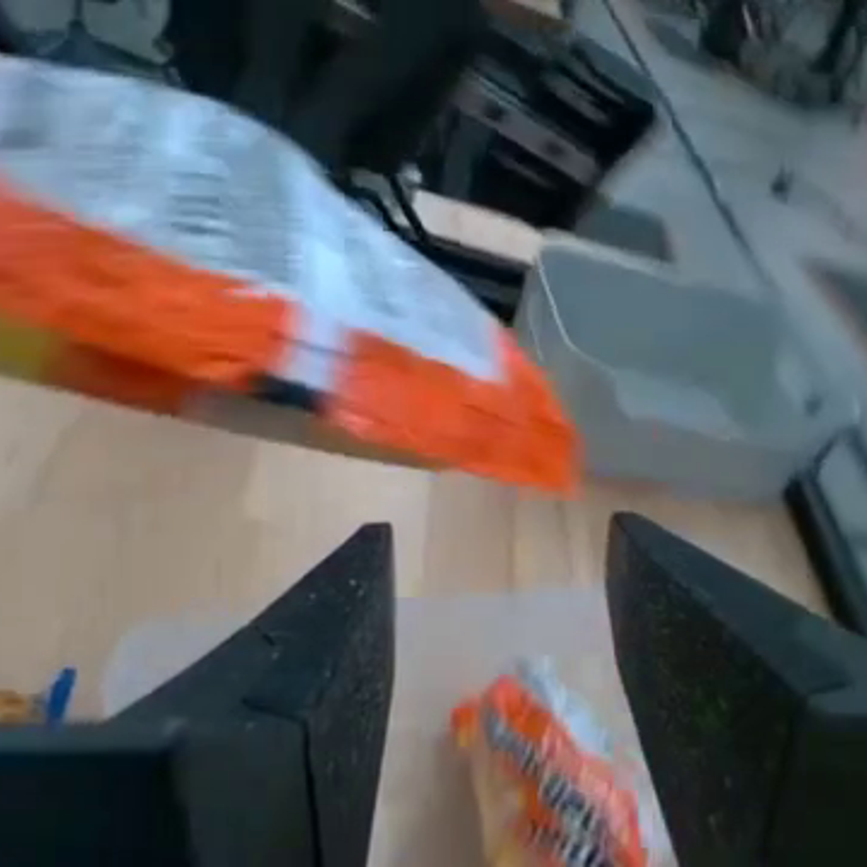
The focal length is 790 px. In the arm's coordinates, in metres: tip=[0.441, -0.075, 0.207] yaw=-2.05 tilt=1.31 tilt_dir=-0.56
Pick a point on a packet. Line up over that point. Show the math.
Packet: pixel (133, 266)
Spot straight below the gripper: below the picture
Offset right in the picture ≈ -0.056 m
Offset up in the picture ≈ 0.014 m
Picture right, in the arm's axes = (cos(yaw), sin(yaw)) = (cos(-2.05), sin(-2.05)) = (-0.461, -0.887)
Picture up, in the arm's axes = (-sin(yaw), cos(yaw)) = (0.887, -0.461)
Move = offset right × picture right + offset up × picture up = -0.056 × (-0.461, -0.887) + 0.014 × (0.887, -0.461) = (0.038, 0.043) m
New position = tip + move = (0.441, -0.075) + (0.038, 0.043) = (0.479, -0.032) m
Length of the move = √(0.038² + 0.043²) = 0.057 m
Lined up to begin with (within 0.02 m)? 0.057 ≥ 0.02, so no
